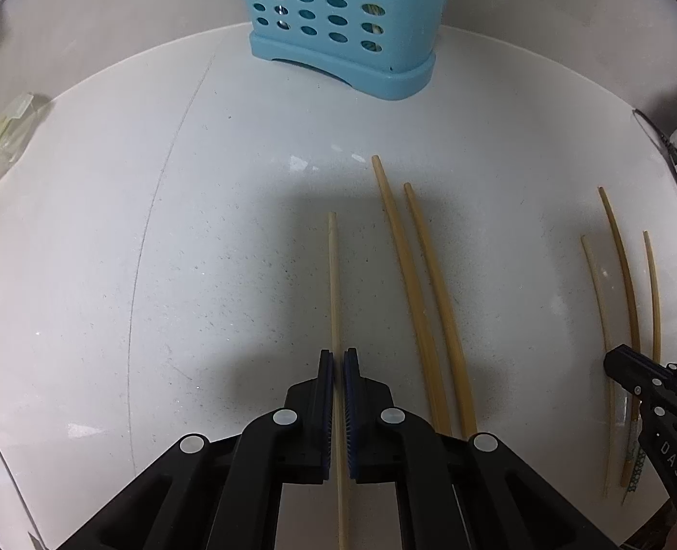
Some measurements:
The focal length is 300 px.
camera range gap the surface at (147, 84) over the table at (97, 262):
0.057 m.
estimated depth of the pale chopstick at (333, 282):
0.142 m.
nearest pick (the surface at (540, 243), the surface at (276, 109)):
The surface at (540, 243).
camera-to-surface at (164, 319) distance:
0.136 m.
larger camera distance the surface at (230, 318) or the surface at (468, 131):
The surface at (468, 131).
